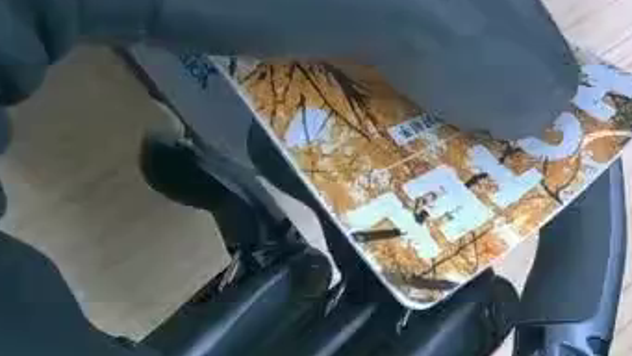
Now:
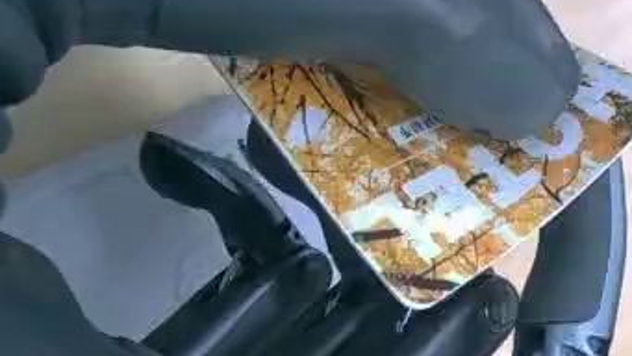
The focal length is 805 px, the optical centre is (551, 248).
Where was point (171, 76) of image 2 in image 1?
out of view
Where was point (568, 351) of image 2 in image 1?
moved
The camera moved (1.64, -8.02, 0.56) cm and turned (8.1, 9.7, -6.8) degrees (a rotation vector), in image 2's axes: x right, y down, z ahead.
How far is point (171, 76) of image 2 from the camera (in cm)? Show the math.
In image 1: out of view, so can't triangulate
Depth by eye ≈ 20.8 cm
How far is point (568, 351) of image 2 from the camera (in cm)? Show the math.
In image 1: it moved, so can't triangulate
Depth by eye ≈ 13.5 cm
